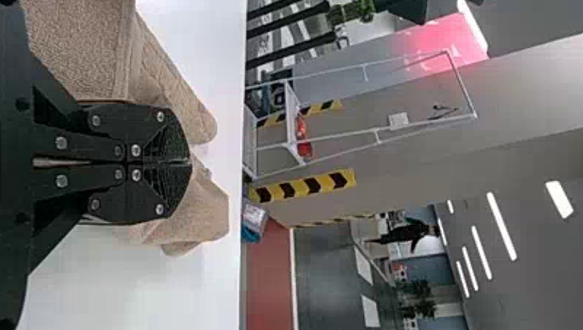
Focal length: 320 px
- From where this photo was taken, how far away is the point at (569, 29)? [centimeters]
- 255 cm
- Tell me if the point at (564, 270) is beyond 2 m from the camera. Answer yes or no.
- Yes
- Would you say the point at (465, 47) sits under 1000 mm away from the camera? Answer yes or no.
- No
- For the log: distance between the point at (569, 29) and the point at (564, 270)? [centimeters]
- 270 cm
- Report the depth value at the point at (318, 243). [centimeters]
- 397 cm
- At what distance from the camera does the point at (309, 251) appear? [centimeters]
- 355 cm
